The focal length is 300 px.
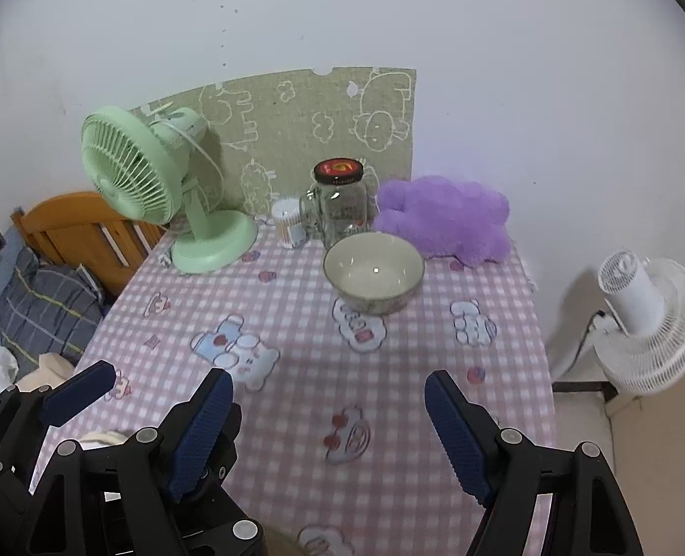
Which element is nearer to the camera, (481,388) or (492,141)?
(481,388)

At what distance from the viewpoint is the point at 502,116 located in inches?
14.96

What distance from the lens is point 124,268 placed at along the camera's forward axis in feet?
2.585

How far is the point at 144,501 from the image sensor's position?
0.043 meters

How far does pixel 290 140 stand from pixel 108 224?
58.6cm

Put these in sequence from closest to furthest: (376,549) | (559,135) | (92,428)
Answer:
(376,549), (92,428), (559,135)

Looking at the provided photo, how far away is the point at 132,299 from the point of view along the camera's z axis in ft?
1.475

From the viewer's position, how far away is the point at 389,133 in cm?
44.4

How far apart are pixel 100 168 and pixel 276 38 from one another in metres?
0.319

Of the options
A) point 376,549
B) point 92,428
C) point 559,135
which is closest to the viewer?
point 376,549

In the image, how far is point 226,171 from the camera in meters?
0.537

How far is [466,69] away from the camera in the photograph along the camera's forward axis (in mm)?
342

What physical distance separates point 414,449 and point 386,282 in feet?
0.722

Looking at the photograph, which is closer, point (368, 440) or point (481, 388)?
point (368, 440)

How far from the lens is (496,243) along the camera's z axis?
1.411ft

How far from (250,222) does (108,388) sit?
0.458 metres

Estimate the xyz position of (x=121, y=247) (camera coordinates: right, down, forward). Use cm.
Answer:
(-64.0, -9.8, 71.3)

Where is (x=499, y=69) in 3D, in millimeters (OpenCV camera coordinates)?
(235, -312, 327)

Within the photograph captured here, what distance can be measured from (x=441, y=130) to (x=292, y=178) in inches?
10.86

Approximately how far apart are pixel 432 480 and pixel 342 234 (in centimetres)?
35.5

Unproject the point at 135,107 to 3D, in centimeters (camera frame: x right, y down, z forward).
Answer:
(-40.8, -35.4, 43.3)

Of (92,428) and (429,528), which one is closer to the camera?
(429,528)

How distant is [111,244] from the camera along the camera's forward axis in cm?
71.0
